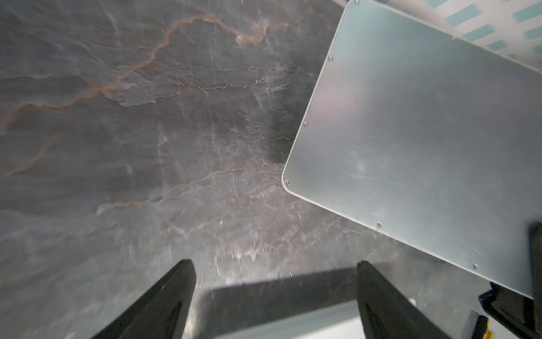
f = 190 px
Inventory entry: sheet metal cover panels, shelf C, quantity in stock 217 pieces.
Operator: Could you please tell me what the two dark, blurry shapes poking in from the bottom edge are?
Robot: They appear to be the fingers of the gripper that carries the camera.
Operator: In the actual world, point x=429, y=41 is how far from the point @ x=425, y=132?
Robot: approximately 6.5 centimeters
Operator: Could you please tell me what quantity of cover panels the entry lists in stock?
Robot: The entry lists 217 pieces in stock.
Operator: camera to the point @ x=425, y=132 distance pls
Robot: approximately 15.1 centimeters
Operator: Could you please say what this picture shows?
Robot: A flat silvery metal panel with small fasteners along its edges lies on a dark grey, marble-look surface, with two dark gripper fingers at the bottom of the view.
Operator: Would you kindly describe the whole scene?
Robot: The view looks down on a dark grey surface with brownish veins and soft reflections of light. A smooth metal panel with a rounded corner takes up much of the right side, and a white area with pale blue-green marks shows in the top right corner. Two dark gripper fingers reach in from the bottom, and some dark and yellow items are partly visible at the lower right.
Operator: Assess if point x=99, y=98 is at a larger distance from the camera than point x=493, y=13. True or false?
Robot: false
